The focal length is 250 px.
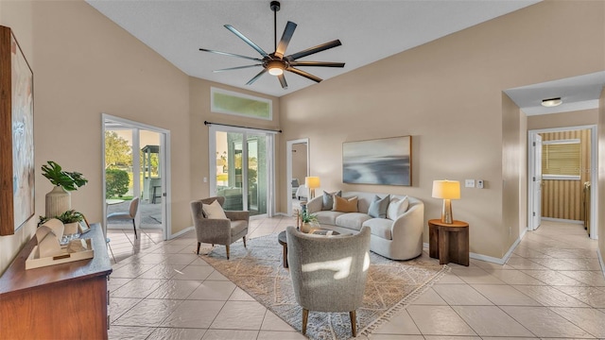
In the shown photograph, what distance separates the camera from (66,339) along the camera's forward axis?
1.32 meters

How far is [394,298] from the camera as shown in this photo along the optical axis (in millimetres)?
2684

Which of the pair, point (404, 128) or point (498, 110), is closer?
point (498, 110)

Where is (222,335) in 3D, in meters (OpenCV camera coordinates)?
(-0.68, 1.40, 2.15)

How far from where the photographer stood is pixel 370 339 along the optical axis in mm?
2078

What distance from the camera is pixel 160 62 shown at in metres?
4.62

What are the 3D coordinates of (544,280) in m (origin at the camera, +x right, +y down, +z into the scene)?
(2.93, 1.35, 3.09)

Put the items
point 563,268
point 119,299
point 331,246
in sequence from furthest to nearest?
point 563,268
point 119,299
point 331,246

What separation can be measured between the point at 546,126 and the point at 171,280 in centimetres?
737

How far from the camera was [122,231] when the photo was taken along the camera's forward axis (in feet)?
17.6

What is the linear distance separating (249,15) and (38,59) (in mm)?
2330

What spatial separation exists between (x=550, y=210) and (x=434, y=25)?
5827 mm

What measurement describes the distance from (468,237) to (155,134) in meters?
5.65

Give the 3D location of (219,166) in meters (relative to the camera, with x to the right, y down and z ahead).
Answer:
(-2.02, -0.08, 6.21)

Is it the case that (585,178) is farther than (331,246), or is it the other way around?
(585,178)

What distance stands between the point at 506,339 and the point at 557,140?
6395 millimetres

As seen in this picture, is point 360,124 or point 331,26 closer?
point 331,26

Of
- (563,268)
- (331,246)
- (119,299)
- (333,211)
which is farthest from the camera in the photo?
(333,211)

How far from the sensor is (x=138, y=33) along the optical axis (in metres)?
3.89

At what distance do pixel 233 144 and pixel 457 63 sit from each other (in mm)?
4988

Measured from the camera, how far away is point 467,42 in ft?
12.5

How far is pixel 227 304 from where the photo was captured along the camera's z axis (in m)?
2.63

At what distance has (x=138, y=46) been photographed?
409 cm
